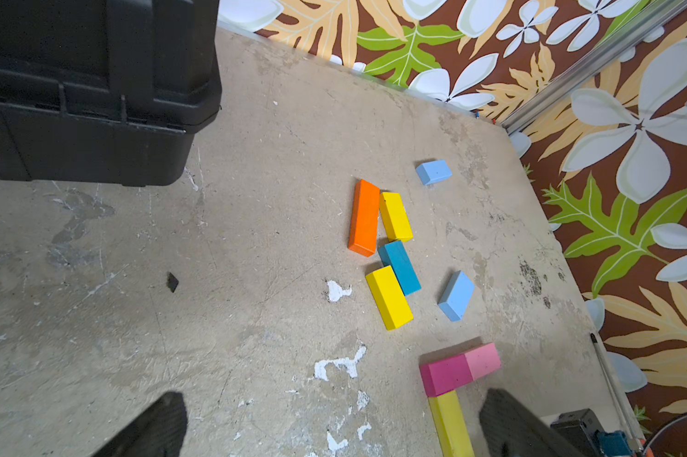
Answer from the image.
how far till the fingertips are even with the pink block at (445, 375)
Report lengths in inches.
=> 6.6 inches
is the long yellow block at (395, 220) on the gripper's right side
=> Yep
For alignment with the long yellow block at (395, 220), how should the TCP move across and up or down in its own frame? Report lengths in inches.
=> 2.8 inches right and 2.8 inches down
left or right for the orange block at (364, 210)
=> Right
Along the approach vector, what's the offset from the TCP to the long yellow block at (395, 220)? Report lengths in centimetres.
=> 28.8 centimetres
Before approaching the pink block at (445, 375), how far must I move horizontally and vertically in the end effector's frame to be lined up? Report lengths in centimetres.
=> 11.2 centimetres right and 18.6 centimetres down
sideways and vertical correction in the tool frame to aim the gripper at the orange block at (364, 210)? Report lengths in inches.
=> 1.2 inches right and 2.1 inches down
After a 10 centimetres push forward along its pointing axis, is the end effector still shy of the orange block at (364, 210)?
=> Yep
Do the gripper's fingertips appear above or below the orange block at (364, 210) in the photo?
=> Below
